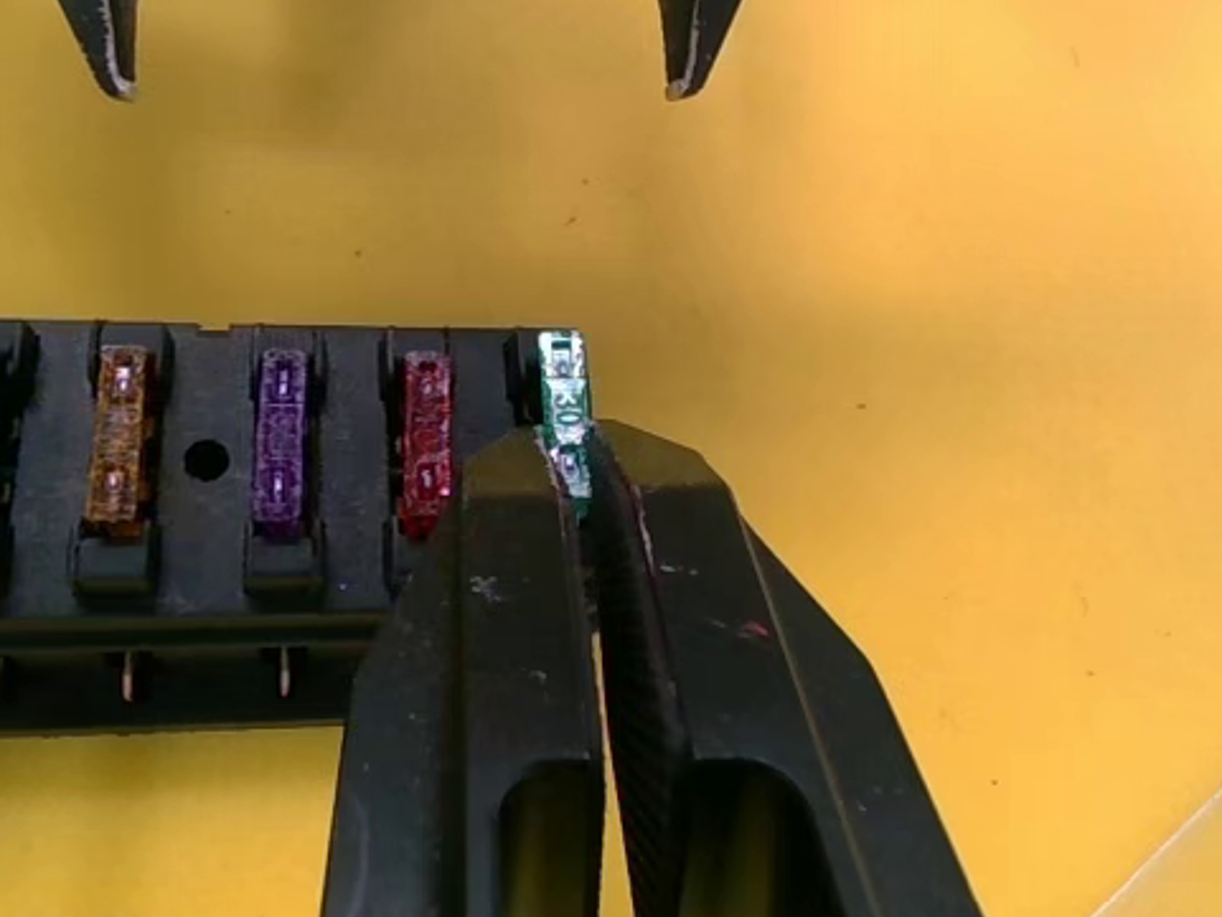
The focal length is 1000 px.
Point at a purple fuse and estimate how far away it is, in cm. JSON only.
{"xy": [280, 412], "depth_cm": 11.2}
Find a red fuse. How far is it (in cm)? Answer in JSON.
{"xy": [120, 481], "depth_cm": 10.7}
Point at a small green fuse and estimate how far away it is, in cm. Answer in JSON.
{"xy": [567, 400], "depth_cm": 11.4}
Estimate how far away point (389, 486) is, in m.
0.114
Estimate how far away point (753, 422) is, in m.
0.152
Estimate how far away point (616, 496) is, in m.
0.081
